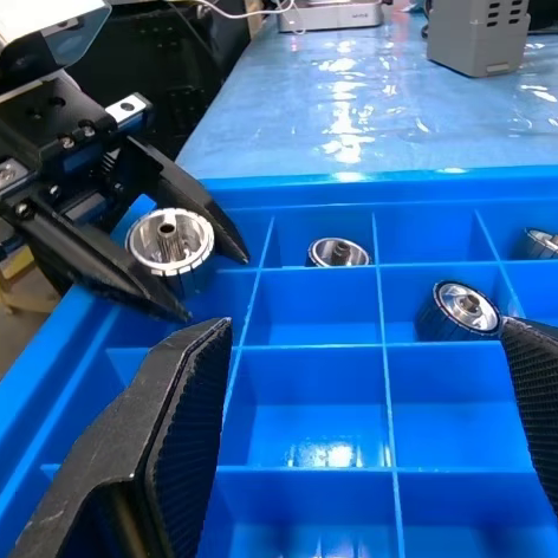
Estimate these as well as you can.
Prompt: What's the metal roller @ (172, 239)'s width?
(A) 2.3 centimeters
(B) 3.7 centimeters
(C) 9.4 centimeters
(D) 5.9 centimeters
Response: B

